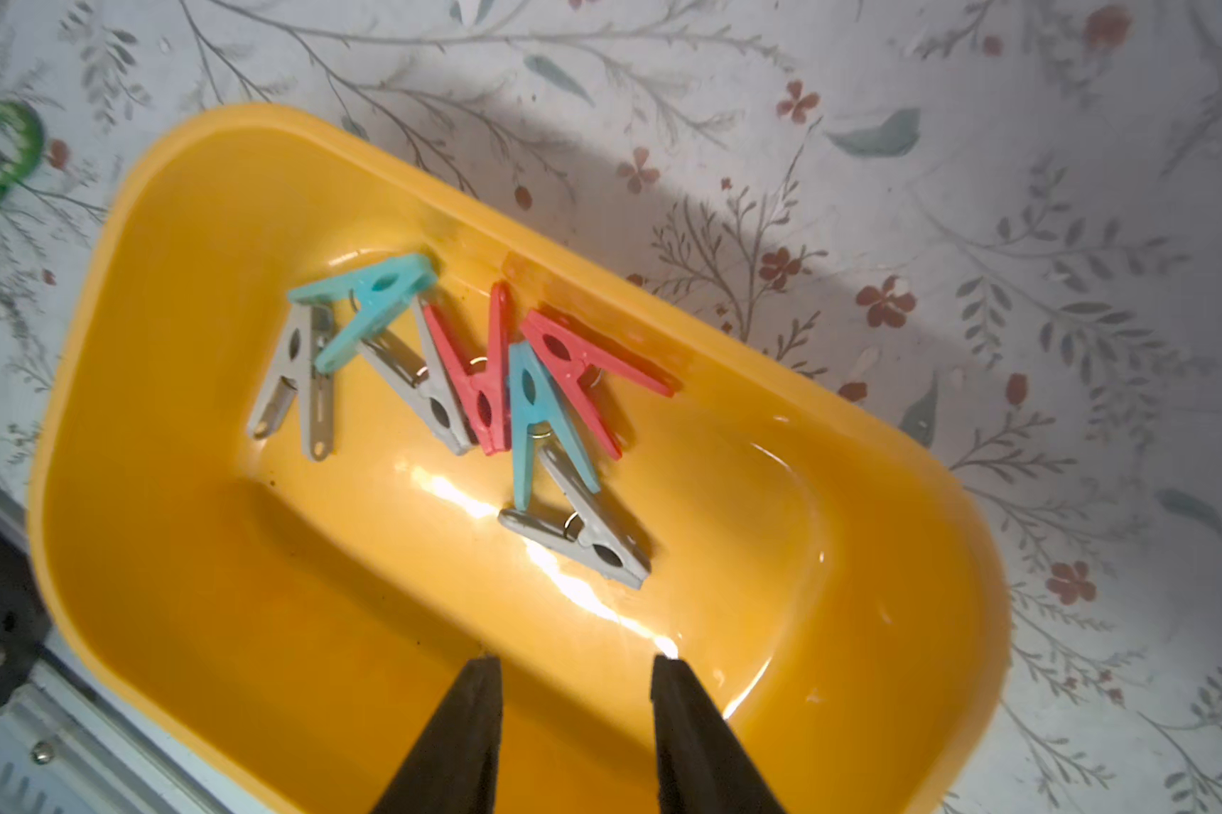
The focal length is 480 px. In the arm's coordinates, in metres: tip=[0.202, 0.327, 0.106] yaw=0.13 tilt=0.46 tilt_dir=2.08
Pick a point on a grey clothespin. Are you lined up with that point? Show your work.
Grey clothespin: at (601, 548)
Spot straight below the gripper: (615, 565)
Offset right in the picture ≈ -0.004 m
Offset up in the picture ≈ 0.005 m
Picture right, in the arm's axes = (cos(yaw), sin(yaw)) = (cos(0.13), sin(0.13)) = (0.992, 0.130)
Picture up, in the arm's axes = (-sin(yaw), cos(yaw)) = (-0.130, 0.992)
Move = offset right * picture right + offset up * picture up = -0.004 * (0.992, 0.130) + 0.005 * (-0.130, 0.992) = (-0.005, 0.004) m
New position = tip + move = (0.202, 0.327) + (-0.005, 0.004) = (0.197, 0.331) m
Distance to move = sqrt((-0.005)^2 + 0.004^2) = 0.006 m
Lined up (within 0.02 m)? 0.006 < 0.02, so yes
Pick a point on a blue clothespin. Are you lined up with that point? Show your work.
Blue clothespin: at (383, 285)
Spot straight below the gripper: (615, 565)
Offset right in the picture ≈ -0.085 m
Offset up in the picture ≈ 0.093 m
Picture right, in the arm's axes = (cos(yaw), sin(yaw)) = (cos(0.13), sin(0.13)) = (0.992, 0.130)
Picture up, in the arm's axes = (-sin(yaw), cos(yaw)) = (-0.130, 0.992)
Move = offset right * picture right + offset up * picture up = -0.085 * (0.992, 0.130) + 0.093 * (-0.130, 0.992) = (-0.096, 0.081) m
New position = tip + move = (0.202, 0.327) + (-0.096, 0.081) = (0.106, 0.408) m
Distance to move = sqrt((-0.096)^2 + 0.081^2) = 0.126 m
Lined up (within 0.02 m)? 0.126 >= 0.02, so no
